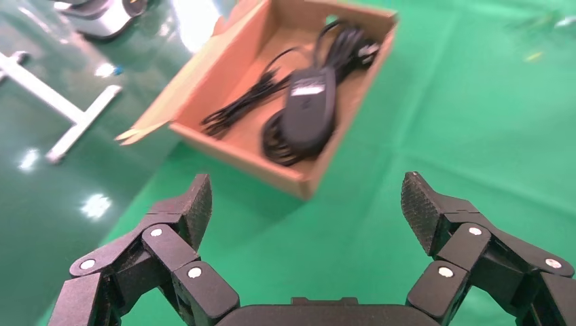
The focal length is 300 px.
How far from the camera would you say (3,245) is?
1.01 m

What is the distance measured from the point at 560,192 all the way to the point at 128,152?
1157 millimetres

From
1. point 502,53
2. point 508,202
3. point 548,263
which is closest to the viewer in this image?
point 548,263

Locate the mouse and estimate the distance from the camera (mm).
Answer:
(309, 108), 330 mm

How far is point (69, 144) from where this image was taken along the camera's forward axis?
115.0cm

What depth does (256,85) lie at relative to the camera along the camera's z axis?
0.41 meters

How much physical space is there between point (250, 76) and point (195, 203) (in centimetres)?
34.3

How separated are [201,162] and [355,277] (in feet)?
0.76

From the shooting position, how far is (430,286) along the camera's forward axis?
8.0 centimetres

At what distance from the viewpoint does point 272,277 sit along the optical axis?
29.4 centimetres

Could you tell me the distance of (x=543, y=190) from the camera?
0.909 ft

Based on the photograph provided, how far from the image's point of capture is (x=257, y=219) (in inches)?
12.85

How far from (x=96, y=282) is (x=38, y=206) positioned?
1.30 m

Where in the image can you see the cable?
[247, 105]

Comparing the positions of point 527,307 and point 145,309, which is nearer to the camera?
point 527,307

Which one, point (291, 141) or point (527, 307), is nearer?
point (527, 307)

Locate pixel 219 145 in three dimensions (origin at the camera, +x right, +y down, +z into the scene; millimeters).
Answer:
(-76, -23, 326)

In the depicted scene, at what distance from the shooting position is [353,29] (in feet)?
1.29

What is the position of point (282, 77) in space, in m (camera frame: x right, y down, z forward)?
(-0.009, -0.129, 0.424)
